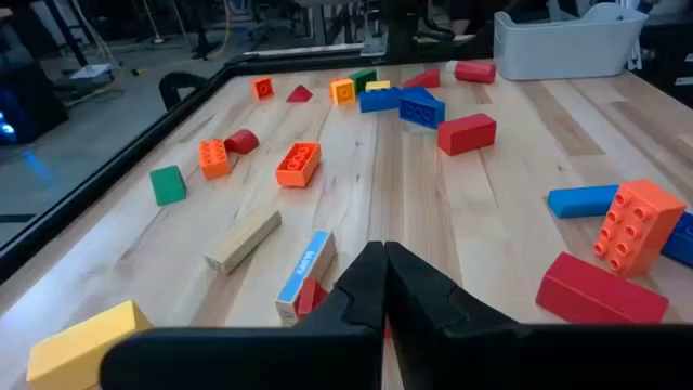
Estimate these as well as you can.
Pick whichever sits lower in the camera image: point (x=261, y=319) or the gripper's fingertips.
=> point (x=261, y=319)
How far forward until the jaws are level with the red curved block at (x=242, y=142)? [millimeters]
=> 361 millimeters
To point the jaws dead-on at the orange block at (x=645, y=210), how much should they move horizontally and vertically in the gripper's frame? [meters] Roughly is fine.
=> right 0.18 meters, down 0.03 meters
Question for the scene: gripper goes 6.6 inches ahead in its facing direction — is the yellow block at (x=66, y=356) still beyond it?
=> no
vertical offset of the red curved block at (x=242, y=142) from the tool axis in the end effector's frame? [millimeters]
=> down 33 millimeters
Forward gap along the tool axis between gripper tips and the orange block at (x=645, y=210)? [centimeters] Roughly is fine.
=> 11 centimeters
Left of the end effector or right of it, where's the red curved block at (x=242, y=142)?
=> left
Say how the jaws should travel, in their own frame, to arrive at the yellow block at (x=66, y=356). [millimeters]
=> left 184 millimeters, down 109 millimeters, forward 70 millimeters
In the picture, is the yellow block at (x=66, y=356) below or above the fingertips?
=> below
